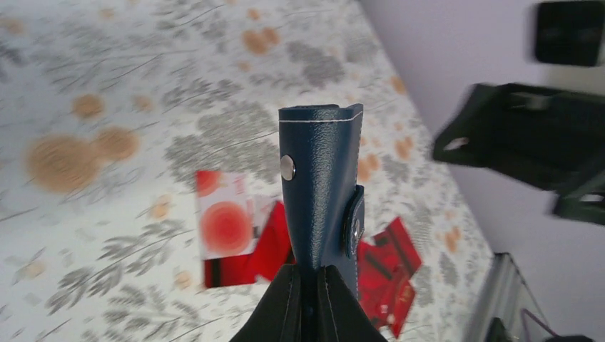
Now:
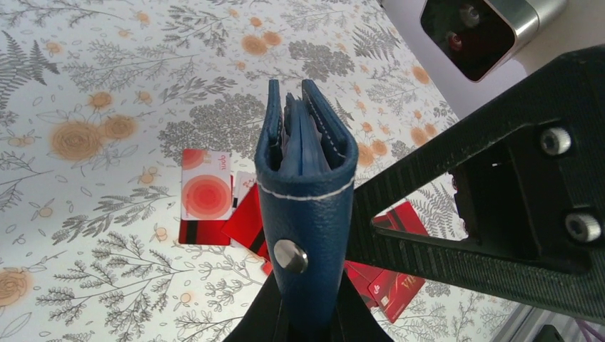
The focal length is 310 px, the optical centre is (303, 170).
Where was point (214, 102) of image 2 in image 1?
[221, 111]
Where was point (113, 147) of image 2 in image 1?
[113, 171]
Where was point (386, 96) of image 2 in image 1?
[373, 107]
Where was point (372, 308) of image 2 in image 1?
[381, 327]
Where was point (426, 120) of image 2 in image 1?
[405, 131]
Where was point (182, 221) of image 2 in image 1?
[204, 261]
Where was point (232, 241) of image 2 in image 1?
[258, 278]
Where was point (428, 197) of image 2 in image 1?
[412, 210]
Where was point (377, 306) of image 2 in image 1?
[385, 324]
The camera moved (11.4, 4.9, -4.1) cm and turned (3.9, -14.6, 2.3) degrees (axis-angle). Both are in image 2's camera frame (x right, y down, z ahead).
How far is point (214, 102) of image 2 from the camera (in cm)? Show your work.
Match in image 1: (221, 111)
Lens distortion: small
Corrected for the turn = (221, 111) rotated by (-3.9, 14.6, -2.3) degrees = (300, 136)
Parallax in x = 300 − 214 = 86 px
Pixels from centre = 300 − 303 = -3 px
Depth = (focal length × move right − pixels from centre × move ahead) / parallax = (310 × 11.4 − (-3) × (-4.1)) / 86 = (3534 − 12.3) / 86 = 3521.7 / 86 = 40.9 cm
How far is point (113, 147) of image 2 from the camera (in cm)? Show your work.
Match in image 1: (113, 171)
Lens distortion: small
Corrected for the turn = (113, 171) rotated by (-3.9, 14.6, -2.3) degrees = (209, 196)
Parallax in x = 209 − 113 = 96 px
Pixels from centre = 209 − 303 = -94 px
Depth = (focal length × move right − pixels from centre × move ahead) / parallax = (310 × 11.4 − (-94) × (-4.1)) / 96 = (3534 − 385.4) / 96 = 3148.6 / 96 = 32.8 cm
